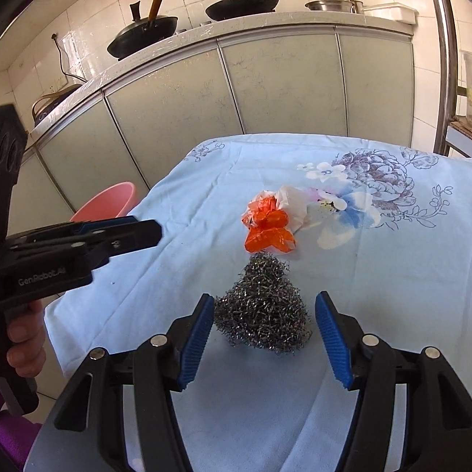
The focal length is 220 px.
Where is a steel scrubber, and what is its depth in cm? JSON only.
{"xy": [263, 308], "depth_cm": 12.8}
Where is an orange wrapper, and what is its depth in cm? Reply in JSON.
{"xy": [269, 227], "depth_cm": 18.5}
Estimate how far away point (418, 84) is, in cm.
60.6
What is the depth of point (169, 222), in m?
0.269
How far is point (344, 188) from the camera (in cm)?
24.6
